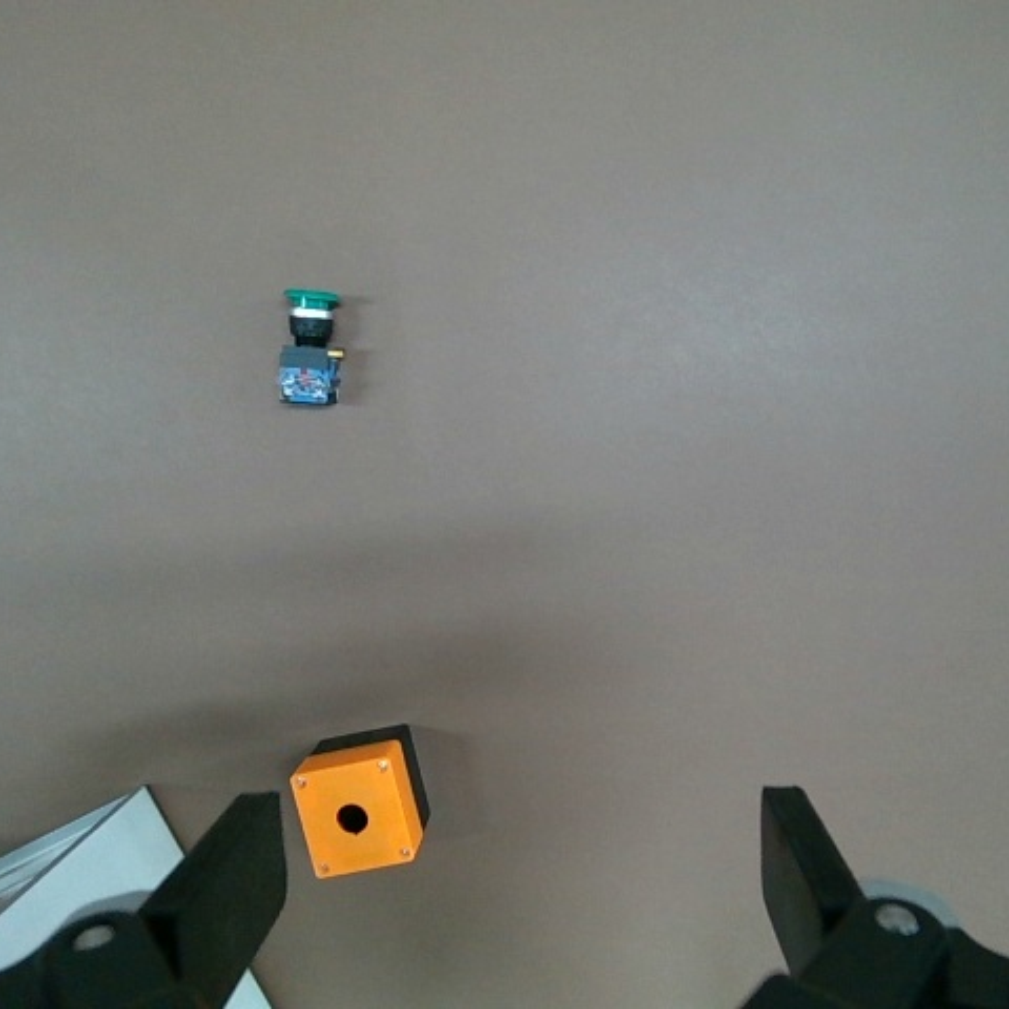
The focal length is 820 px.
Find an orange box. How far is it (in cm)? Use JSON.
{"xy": [358, 793], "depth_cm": 56.1}
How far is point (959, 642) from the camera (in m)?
0.60
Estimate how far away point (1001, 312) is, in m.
0.57
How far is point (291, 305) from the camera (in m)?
0.58
